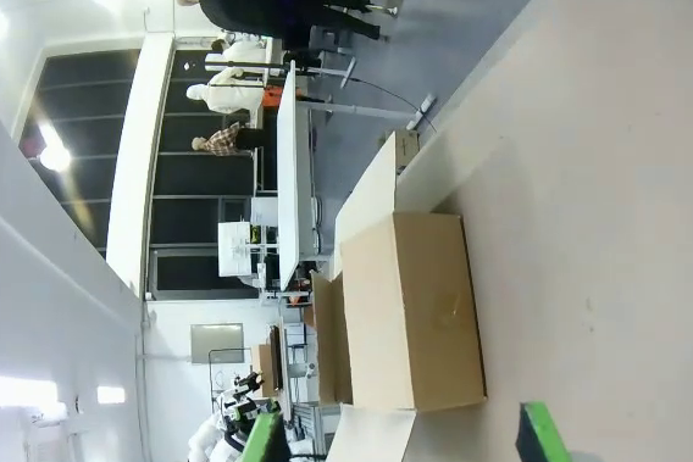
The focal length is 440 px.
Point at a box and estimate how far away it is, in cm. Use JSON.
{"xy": [412, 338], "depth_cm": 51.5}
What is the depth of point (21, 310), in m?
2.208
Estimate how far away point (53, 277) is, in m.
2.713
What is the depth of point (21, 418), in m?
2.013
